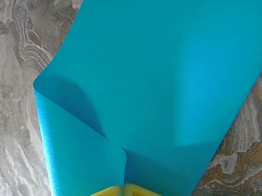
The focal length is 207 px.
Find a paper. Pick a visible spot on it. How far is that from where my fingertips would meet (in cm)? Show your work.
Where the fingertips would meet: pixel (123, 195), depth ≈ 9.3 cm
Paper: pixel (162, 70), depth ≈ 9.3 cm
Ahead = object depth - fingertip depth = 9.3 - 9.3 = 0.0 cm
Right of the fingertips ≈ 1.8 cm
Down from the fingertips ≈ -5.7 cm
Distance = √(ahead² + right² + down²) = √(0.0² + 1.8² + (-5.7)²) = 6.0 cm
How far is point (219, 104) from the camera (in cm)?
8.3
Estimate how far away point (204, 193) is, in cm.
8.4
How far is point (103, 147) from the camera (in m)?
0.10
